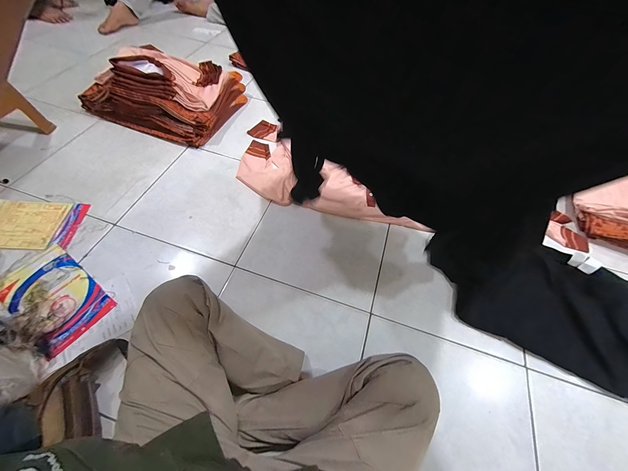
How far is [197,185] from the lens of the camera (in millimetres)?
918

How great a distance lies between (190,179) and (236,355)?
65.9cm

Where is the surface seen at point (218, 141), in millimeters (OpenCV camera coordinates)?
(-384, -379, 1056)

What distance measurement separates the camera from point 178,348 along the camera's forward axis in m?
0.468

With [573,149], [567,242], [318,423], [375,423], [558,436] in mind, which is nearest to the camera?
[375,423]

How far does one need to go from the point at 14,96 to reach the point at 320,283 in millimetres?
1155

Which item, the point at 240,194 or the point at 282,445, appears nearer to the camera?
the point at 282,445

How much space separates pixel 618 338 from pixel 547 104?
0.673 m

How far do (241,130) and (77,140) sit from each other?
1.972 ft

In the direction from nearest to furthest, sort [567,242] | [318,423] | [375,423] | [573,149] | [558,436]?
[375,423], [318,423], [573,149], [558,436], [567,242]

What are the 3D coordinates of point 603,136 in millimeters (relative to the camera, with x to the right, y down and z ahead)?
(522, -178, 475)

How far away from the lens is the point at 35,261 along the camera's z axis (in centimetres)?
73.1

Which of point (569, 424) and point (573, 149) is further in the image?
point (569, 424)

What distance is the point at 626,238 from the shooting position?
2.775ft

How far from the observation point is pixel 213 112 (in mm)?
1024

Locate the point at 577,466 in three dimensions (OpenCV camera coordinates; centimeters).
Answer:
(56.3, 49.2, 56.2)

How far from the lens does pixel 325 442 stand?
0.421m

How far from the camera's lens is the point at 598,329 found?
70.9 cm

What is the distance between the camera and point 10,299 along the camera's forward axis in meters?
0.675

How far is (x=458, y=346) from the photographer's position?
67.7cm

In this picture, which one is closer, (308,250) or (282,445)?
(282,445)

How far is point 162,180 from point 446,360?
40.82 inches

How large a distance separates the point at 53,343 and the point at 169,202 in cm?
46.0
